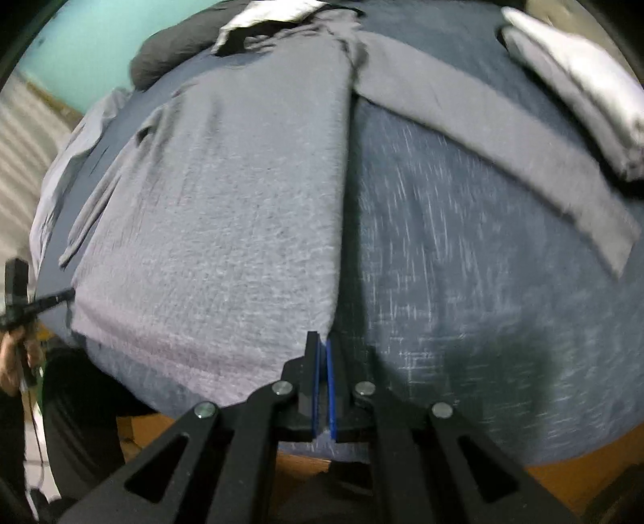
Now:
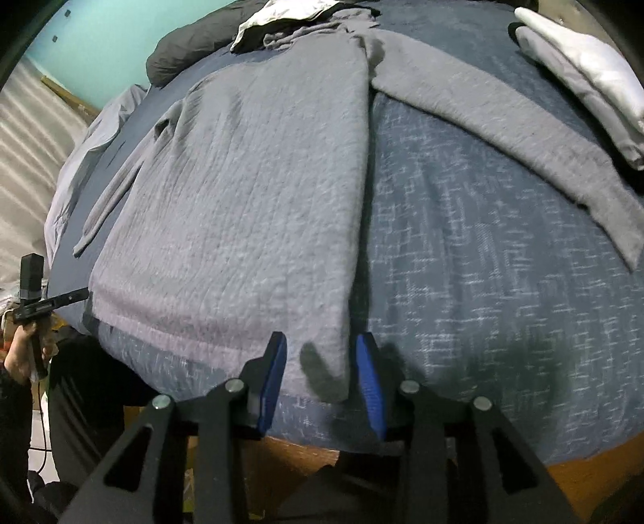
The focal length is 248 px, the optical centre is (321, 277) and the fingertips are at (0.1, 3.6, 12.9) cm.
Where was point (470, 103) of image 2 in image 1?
[455, 110]
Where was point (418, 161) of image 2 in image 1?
[400, 171]
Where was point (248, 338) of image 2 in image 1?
[227, 364]
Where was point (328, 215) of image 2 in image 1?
[308, 231]
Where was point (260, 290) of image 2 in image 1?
[243, 314]
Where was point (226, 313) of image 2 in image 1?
[209, 333]
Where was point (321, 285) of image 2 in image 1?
[306, 311]
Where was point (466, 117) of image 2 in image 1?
[450, 125]
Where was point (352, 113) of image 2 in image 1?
[332, 118]
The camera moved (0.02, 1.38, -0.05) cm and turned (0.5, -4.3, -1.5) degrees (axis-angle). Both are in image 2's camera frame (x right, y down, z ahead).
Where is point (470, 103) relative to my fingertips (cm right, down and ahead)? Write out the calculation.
Same point in image 1: (455, 110)
Lens distortion: too large to triangulate
Depth ≈ 16.4 cm
Right of the camera ≈ 14.6 cm
Down from the camera ≈ -17.0 cm
From the fingertips = (right, down, depth) - fingertips = (14.6, -17.0, 16.4) - (0.1, 3.6, 12.9) = (14.5, -20.6, 3.5) cm
If I closed now, would that point be between the fingertips? no
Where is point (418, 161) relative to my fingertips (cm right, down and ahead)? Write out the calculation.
Same point in image 1: (400, 171)
Lens distortion: too large to triangulate
Depth ≈ 17.6 cm
Right of the camera ≈ 8.0 cm
Down from the camera ≈ -9.5 cm
From the fingertips = (right, down, depth) - fingertips = (8.0, -9.5, 17.6) - (0.1, 3.6, 12.9) = (7.9, -13.1, 4.7) cm
If I closed now, would that point be between the fingertips? no
